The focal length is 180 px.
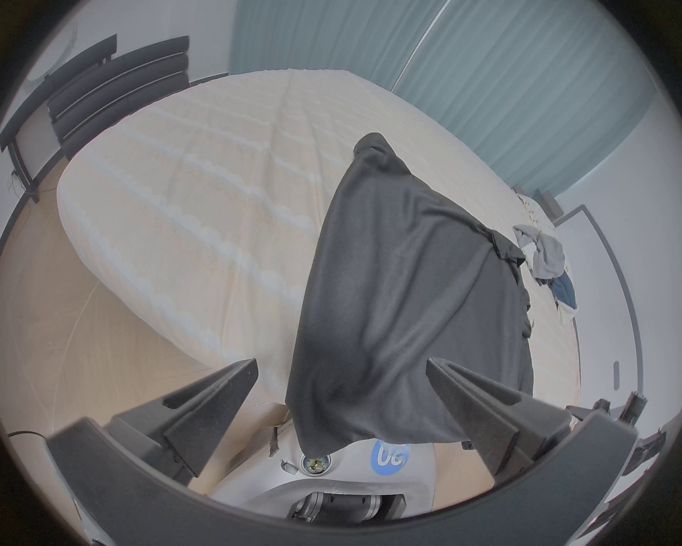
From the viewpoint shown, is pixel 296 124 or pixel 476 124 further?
pixel 476 124

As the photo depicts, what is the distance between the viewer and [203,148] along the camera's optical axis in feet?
0.610

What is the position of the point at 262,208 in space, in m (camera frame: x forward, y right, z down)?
(0.183, -0.083, -0.068)

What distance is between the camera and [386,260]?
205 millimetres

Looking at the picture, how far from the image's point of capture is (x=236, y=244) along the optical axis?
16.0cm

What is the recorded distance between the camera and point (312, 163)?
0.241 metres

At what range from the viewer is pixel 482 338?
0.224 metres

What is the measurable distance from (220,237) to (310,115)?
338mm

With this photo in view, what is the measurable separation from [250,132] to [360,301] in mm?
296

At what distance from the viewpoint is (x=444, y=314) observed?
209 mm

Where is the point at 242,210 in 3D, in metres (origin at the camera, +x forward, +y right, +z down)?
(0.175, -0.102, -0.065)

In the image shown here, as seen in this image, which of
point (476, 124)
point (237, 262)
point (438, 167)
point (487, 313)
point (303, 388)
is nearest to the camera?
point (303, 388)

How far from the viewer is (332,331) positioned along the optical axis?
149 mm

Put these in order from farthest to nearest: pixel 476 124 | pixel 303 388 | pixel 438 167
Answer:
pixel 476 124
pixel 438 167
pixel 303 388

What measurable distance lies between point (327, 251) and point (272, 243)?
0.054m

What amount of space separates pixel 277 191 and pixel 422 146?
1.656 feet

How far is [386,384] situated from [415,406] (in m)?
0.047

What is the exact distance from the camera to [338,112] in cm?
36.7

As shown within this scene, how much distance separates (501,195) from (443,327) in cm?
92.4

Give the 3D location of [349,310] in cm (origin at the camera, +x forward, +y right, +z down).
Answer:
(16.2, 0.8, 3.3)

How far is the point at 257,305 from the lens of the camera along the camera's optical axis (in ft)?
0.482

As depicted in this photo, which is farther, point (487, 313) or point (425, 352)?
point (487, 313)

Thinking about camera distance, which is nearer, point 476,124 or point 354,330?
point 354,330
